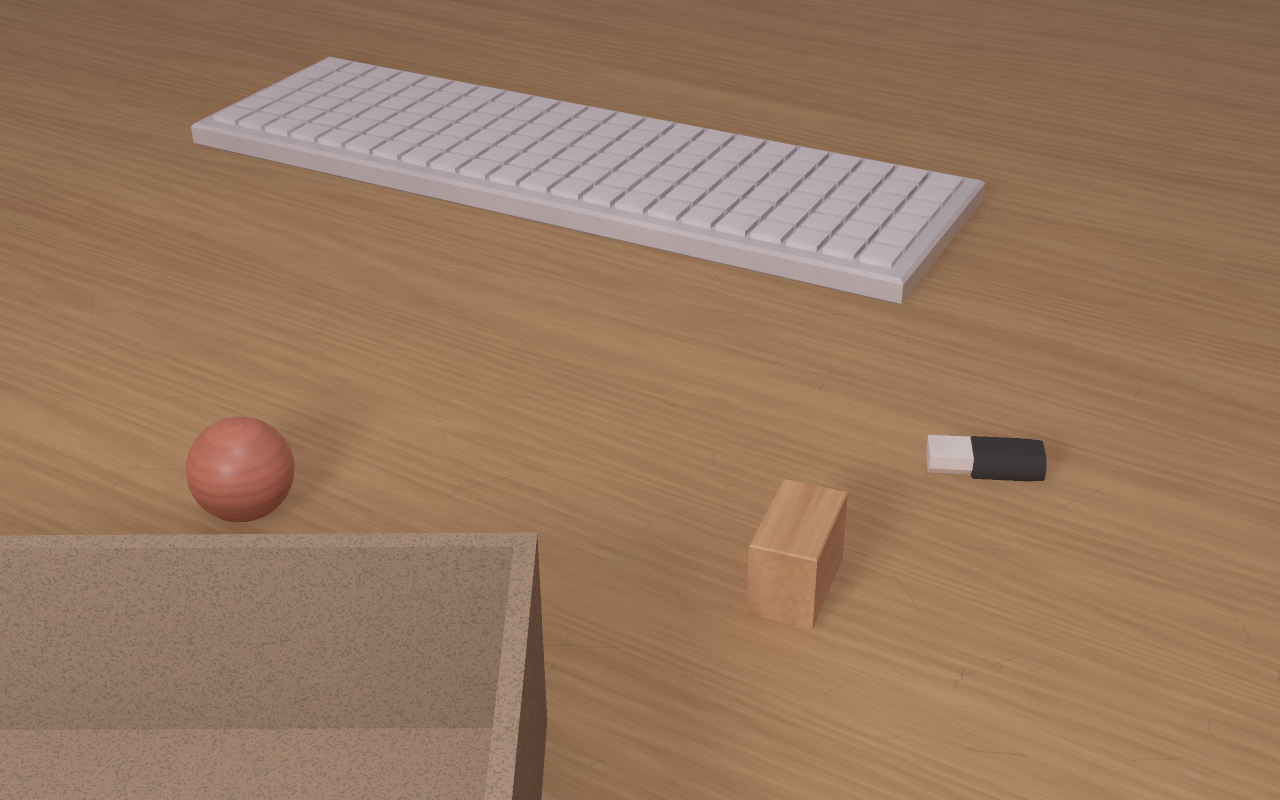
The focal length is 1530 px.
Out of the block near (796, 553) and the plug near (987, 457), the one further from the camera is the plug.
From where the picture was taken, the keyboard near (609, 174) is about 32 inches away.
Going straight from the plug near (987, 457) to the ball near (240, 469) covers 11 inches.
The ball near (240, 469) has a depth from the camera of 22 inches.
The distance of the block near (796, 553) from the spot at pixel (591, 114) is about 17 inches.
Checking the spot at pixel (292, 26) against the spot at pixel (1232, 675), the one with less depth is the spot at pixel (1232, 675).
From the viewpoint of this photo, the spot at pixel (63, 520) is 23 inches away.
